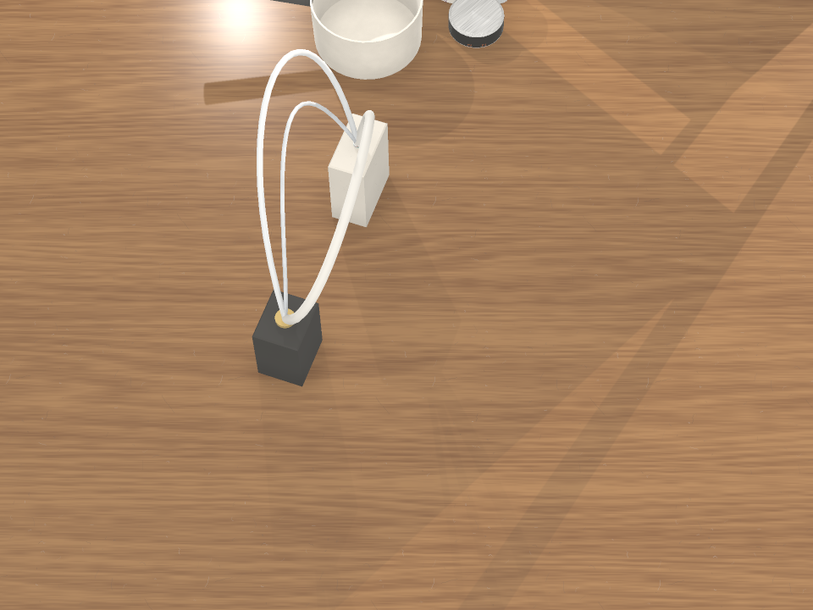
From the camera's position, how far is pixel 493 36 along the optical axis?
2.837 metres

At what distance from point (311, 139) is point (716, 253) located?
2.035ft

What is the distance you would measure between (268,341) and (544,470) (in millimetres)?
411

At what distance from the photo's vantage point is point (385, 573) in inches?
95.94

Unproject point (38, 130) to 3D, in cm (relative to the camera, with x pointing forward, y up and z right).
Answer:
(278.6, 26.2, -55.1)

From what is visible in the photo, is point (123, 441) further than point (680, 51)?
No

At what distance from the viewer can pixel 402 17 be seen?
9.441 ft

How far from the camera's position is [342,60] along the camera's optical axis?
279.6 cm

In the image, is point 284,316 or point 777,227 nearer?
point 284,316

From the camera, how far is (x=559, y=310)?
8.618ft

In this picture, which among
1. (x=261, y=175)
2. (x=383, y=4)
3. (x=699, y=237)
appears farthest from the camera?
(x=383, y=4)

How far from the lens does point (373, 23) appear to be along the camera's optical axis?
9.424 ft

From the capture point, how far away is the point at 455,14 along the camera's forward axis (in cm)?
284.0

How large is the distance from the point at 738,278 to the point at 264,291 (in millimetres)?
675

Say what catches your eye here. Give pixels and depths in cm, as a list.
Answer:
- can [476, 22]: 283.3 cm

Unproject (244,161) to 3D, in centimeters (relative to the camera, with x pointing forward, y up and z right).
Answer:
(275.5, 21.3, -24.0)

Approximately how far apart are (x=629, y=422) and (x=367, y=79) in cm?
68.3

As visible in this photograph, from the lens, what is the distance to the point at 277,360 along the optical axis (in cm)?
252.5
